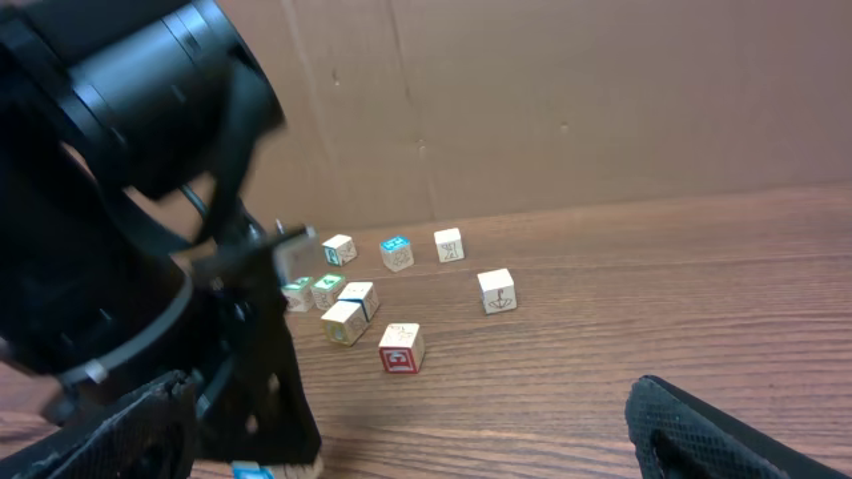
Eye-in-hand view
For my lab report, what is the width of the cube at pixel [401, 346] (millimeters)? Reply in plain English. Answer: The cube at pixel [401, 346] is approximately 38 mm in width.
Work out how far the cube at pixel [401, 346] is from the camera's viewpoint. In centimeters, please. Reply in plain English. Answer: In camera coordinates, the cube at pixel [401, 346] has a depth of 35.9 cm.
